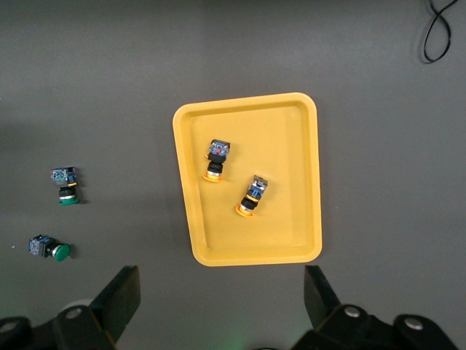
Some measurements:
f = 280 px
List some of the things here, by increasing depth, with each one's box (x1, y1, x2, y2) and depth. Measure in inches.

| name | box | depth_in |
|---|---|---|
| small toy robot | [203, 139, 230, 182] | 20.8 |
| small toy robot | [236, 175, 268, 217] | 21.2 |
| yellow tray | [173, 93, 322, 266] | 21.4 |
| small toy robot | [50, 167, 79, 206] | 23.1 |
| small toy robot | [28, 235, 70, 262] | 24.8 |

